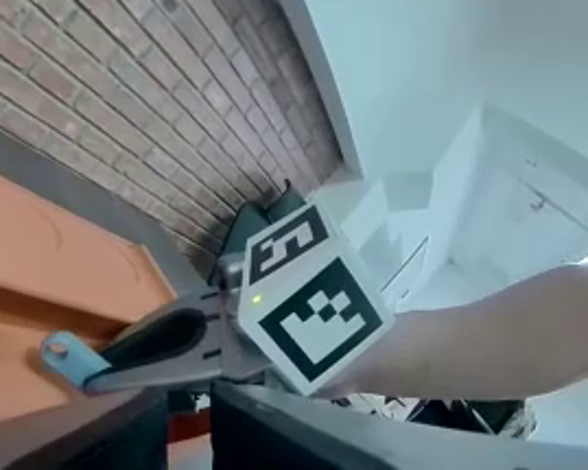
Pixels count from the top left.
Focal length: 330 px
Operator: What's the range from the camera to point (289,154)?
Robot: 118.9 centimeters
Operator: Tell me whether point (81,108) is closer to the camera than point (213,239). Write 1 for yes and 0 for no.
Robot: 1
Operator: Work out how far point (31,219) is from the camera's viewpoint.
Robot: 21.3 centimeters
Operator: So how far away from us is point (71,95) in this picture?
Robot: 51.9 centimeters
